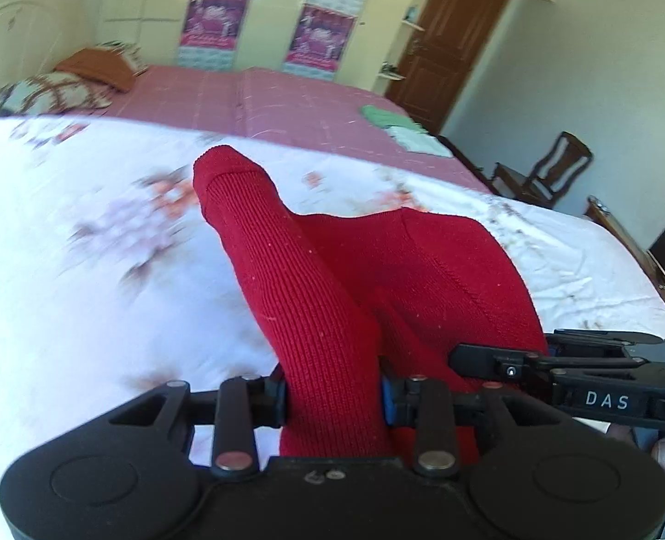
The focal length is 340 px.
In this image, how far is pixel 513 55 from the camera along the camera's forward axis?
2496mm

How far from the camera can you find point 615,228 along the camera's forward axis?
159.3 cm

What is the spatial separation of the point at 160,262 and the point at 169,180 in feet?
0.35

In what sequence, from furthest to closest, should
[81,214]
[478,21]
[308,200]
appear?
[478,21] > [308,200] > [81,214]

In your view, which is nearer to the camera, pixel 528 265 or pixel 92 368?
pixel 92 368

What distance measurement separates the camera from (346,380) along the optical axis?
106 mm

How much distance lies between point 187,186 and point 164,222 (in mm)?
56

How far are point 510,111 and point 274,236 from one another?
3.37 metres

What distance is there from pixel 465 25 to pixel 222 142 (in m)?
3.35

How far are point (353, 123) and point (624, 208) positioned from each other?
6.606 ft

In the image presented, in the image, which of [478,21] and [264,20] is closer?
[264,20]

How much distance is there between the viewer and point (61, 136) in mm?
282

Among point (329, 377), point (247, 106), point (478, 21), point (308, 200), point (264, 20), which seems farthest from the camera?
point (478, 21)

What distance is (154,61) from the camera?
5.681ft

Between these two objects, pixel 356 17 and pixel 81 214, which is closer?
pixel 81 214

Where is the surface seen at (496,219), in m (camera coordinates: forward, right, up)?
(0.511, 0.267, 0.084)

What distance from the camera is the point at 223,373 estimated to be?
0.21 meters

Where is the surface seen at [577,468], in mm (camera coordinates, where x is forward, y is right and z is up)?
(45, 47, -38)

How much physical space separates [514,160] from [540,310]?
2885 mm

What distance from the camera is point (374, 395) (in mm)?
108

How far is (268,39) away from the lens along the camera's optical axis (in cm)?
190.4

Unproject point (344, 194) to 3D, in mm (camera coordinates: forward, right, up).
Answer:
(401, 14, 90)

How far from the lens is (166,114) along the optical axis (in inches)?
40.96
